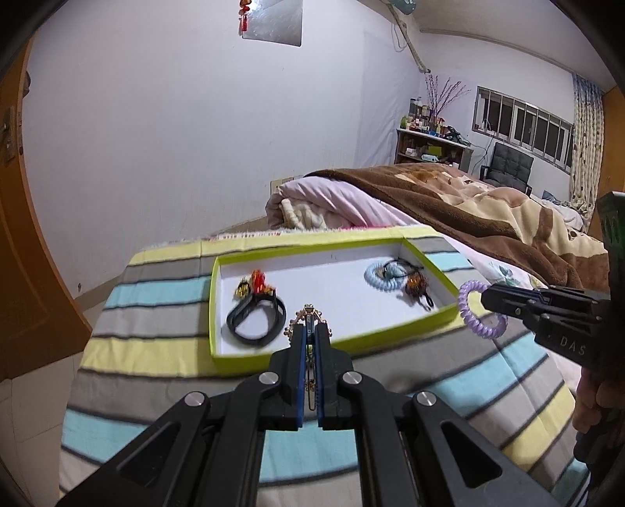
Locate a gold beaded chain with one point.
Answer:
[309,312]

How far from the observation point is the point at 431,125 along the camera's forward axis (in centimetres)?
197.6

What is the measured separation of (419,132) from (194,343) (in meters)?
2.534

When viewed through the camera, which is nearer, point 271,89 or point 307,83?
point 271,89

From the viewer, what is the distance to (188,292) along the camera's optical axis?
0.279m

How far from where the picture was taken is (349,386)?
7.3cm

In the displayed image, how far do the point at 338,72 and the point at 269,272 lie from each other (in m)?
1.644

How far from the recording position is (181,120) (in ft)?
2.734

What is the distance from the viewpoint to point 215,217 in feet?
4.026

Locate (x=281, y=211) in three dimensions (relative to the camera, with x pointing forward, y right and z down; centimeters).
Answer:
(72.7, -8.4, -17.6)

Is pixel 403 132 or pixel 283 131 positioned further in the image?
pixel 403 132

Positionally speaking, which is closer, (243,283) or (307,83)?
(243,283)

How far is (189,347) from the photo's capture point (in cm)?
21.5

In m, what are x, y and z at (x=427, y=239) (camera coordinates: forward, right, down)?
(0.415, 0.224, -0.055)

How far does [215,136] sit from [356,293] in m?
1.109

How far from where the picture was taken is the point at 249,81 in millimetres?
933

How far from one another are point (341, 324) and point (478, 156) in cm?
261.3

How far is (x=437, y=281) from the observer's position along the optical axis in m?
0.288
